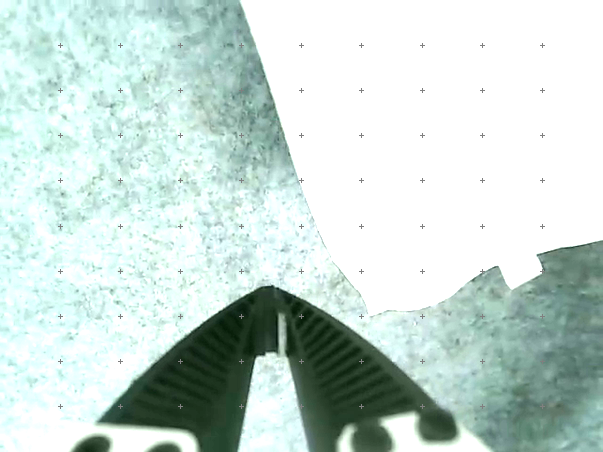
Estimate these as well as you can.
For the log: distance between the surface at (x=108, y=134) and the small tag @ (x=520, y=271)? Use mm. 172 millimetres
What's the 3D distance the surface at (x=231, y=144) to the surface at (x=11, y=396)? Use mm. 164 millimetres
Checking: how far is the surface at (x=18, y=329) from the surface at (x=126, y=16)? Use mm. 139 millimetres
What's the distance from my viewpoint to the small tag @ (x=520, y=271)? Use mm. 181 millimetres
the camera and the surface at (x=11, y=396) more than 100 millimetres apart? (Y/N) Y
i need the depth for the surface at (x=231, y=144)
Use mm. 156 millimetres
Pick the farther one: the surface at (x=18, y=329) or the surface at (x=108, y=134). the surface at (x=18, y=329)
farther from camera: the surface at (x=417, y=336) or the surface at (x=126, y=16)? the surface at (x=417, y=336)
